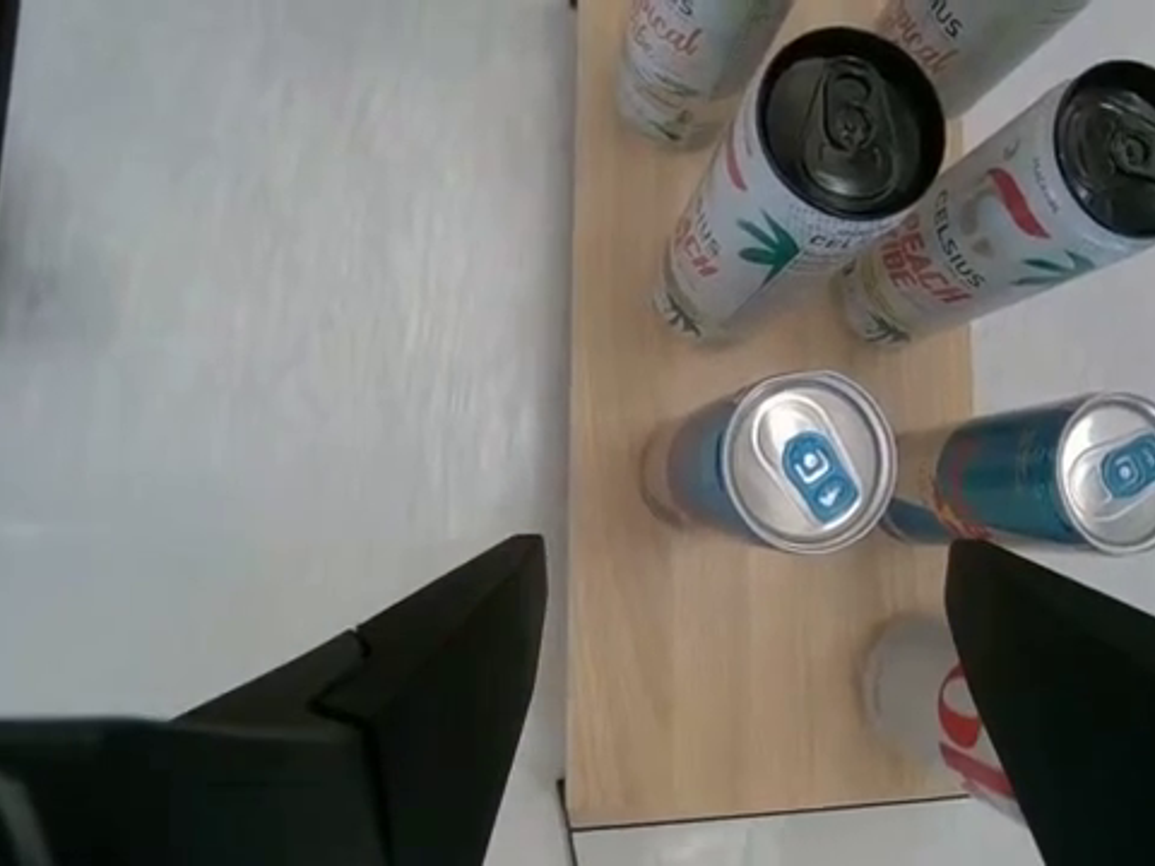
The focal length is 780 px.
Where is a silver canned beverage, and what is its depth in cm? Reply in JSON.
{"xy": [768, 470], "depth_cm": 22.0}
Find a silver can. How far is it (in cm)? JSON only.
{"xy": [970, 37], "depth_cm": 28.2}
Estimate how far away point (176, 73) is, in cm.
36.0
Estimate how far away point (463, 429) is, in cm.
37.3
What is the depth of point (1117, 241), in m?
0.228
